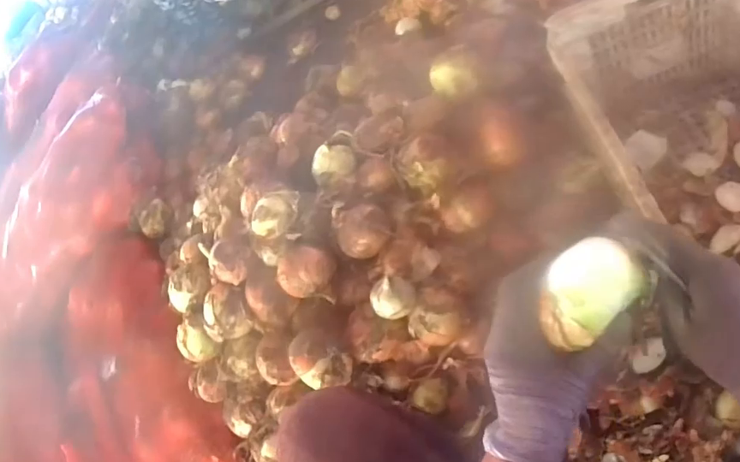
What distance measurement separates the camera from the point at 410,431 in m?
0.45

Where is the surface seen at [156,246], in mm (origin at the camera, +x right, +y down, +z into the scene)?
(-513, 22, 1177)

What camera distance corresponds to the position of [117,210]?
124.2 cm

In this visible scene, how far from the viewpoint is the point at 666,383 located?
23.38 inches

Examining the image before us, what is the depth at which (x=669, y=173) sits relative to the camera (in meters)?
0.70

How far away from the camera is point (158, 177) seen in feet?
4.21

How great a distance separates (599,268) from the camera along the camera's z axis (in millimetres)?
306

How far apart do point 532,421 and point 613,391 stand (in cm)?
39.7

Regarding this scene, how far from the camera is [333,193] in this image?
0.83 m

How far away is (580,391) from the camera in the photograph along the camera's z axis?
301mm

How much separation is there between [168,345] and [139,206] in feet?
1.39

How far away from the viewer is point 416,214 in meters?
0.80

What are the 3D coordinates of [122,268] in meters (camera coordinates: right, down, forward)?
(-0.590, 0.067, 1.140)

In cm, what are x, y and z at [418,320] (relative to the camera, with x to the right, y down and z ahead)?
(6.9, 12.8, 74.9)
